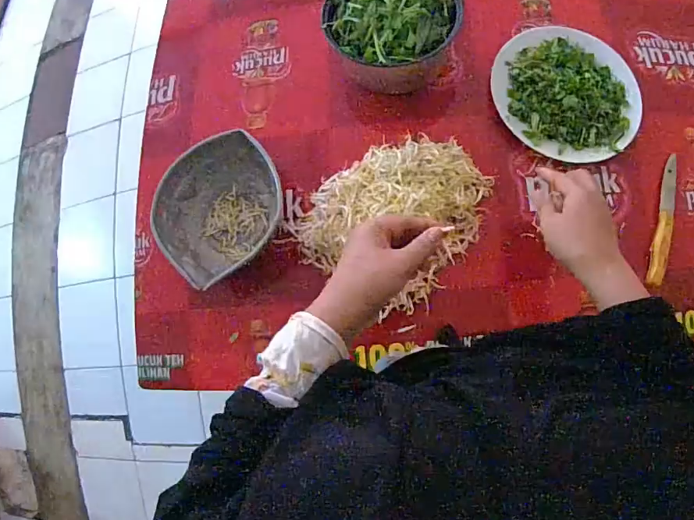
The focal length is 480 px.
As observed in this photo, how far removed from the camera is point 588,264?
15.57 inches

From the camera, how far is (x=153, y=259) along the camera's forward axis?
672mm

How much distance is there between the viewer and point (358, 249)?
412 mm

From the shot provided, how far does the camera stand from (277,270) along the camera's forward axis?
641mm

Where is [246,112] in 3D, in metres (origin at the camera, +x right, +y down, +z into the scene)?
(-0.152, -0.215, 0.673)

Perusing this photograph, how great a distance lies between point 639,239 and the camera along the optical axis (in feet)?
1.840

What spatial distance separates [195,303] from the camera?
0.653 meters

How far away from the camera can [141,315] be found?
66.1 centimetres

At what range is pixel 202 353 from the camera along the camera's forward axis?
64.4 centimetres

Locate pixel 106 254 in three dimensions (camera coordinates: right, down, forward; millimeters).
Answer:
(-831, -25, 1502)

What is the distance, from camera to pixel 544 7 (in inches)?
24.70

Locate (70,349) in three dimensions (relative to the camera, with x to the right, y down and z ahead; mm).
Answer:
(-982, 295, 1461)

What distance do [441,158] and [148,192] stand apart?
434 mm
